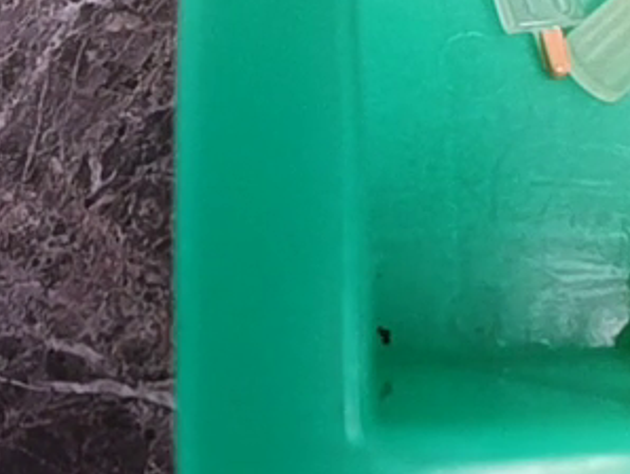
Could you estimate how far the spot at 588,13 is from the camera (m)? 0.122 m
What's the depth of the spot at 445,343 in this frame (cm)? 11.1 cm
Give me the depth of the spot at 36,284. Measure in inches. 7.4 in
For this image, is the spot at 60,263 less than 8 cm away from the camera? no
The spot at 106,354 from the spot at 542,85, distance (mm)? 123 mm
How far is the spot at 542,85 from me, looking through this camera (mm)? 119 mm
